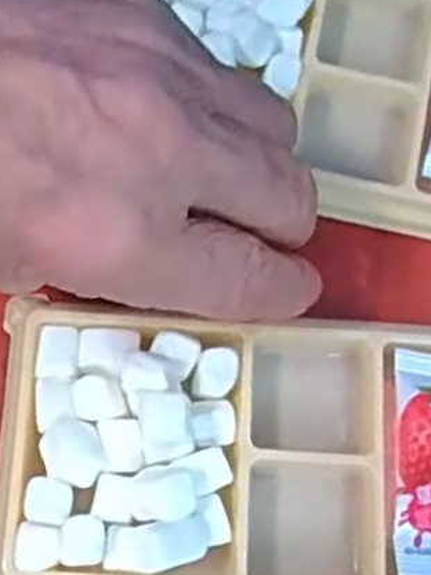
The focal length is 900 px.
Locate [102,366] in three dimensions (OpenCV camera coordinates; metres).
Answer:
(-0.029, 0.020, 0.228)

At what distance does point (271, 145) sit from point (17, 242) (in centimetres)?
6.1

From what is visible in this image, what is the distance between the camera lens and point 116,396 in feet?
0.744

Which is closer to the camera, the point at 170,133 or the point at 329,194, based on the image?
the point at 170,133

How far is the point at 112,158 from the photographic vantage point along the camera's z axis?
0.168m

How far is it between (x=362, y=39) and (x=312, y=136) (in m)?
0.038

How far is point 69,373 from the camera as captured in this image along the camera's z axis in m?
0.228

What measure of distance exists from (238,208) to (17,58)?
0.179 ft

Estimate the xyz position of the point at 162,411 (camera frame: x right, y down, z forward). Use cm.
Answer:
(-1.3, 3.0, 21.9)

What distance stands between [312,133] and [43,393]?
111mm

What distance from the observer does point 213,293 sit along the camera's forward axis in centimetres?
19.4

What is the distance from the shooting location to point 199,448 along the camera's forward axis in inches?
8.86

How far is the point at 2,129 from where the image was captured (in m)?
0.171

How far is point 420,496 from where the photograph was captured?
22.5 centimetres

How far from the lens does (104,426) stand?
0.740ft

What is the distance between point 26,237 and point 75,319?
0.063 meters

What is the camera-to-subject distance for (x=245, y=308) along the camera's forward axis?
0.201m

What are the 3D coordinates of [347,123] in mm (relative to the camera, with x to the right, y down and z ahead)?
(39, -48, 271)

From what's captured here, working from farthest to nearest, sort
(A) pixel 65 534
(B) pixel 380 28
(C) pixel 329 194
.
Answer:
(B) pixel 380 28 > (C) pixel 329 194 > (A) pixel 65 534

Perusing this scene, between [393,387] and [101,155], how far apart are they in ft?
0.354

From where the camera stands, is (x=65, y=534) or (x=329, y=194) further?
(x=329, y=194)

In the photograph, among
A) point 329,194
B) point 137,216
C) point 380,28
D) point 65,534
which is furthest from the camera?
point 380,28

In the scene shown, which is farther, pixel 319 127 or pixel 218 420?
pixel 319 127
